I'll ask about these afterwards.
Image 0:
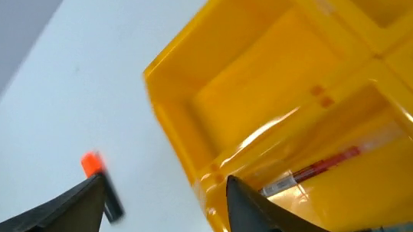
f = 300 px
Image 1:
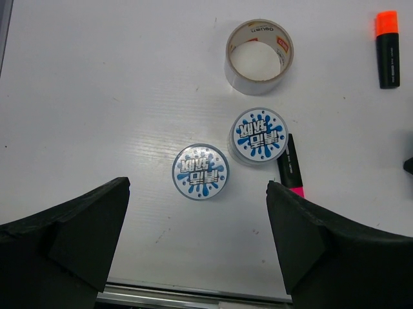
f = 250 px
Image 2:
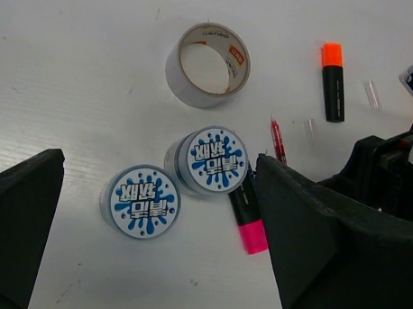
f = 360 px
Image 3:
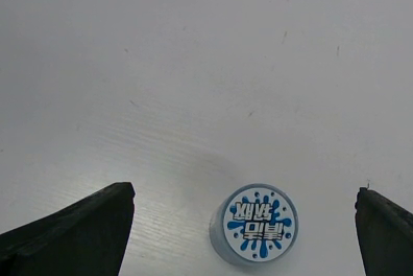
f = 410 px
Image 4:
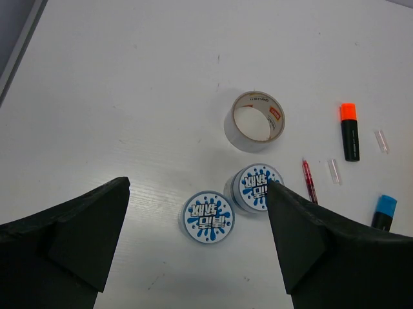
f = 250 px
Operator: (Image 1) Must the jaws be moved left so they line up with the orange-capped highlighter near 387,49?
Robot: No
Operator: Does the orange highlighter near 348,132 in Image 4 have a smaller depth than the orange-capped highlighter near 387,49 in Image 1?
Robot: No
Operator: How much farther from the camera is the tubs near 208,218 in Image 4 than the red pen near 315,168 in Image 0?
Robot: 50 mm
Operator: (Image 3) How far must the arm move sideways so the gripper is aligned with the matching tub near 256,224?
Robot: Right 4 mm
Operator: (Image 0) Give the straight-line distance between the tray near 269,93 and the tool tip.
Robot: 174 mm
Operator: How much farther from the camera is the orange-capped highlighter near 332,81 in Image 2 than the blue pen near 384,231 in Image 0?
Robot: 237 mm
